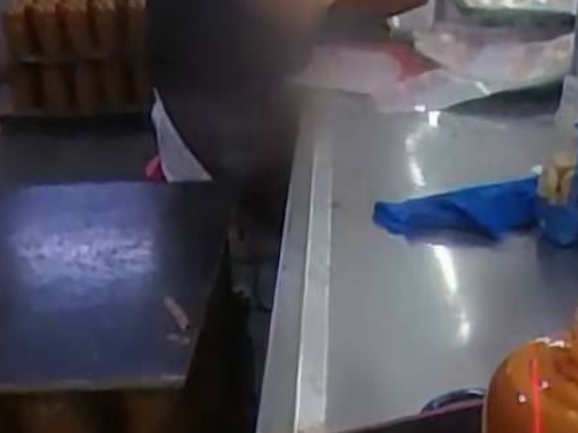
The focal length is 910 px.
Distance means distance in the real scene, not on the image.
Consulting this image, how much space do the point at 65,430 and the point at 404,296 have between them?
1.367ft

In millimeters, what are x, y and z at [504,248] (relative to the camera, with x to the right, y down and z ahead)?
(206, 31, 855)

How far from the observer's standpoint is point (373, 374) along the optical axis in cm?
96.2

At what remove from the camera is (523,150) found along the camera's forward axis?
1234mm

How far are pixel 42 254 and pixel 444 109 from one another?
0.614 metres

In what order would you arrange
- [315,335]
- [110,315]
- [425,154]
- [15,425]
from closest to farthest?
[315,335], [15,425], [110,315], [425,154]

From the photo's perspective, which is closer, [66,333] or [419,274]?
[419,274]

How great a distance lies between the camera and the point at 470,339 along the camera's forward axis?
90.0 centimetres

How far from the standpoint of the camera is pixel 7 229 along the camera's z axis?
1.417m

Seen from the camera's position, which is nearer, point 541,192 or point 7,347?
point 541,192

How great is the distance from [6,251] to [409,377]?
2.354 ft

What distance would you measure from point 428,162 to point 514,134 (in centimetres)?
12.9

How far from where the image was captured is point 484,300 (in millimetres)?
882

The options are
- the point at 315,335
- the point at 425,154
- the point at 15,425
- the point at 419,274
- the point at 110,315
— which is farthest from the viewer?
the point at 425,154

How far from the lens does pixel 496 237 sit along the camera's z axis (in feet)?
2.869

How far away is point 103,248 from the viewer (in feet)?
4.284

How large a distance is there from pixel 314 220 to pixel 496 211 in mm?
191

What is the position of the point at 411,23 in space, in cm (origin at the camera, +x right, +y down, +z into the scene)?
(25.3, -40.0, 186.1)

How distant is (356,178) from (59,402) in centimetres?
56.4

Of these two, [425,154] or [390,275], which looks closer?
[390,275]

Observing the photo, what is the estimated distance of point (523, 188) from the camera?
0.915 meters

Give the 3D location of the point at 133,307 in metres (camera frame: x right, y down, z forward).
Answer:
(-0.195, 0.115, 1.157)

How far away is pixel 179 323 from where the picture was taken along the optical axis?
108.3 centimetres
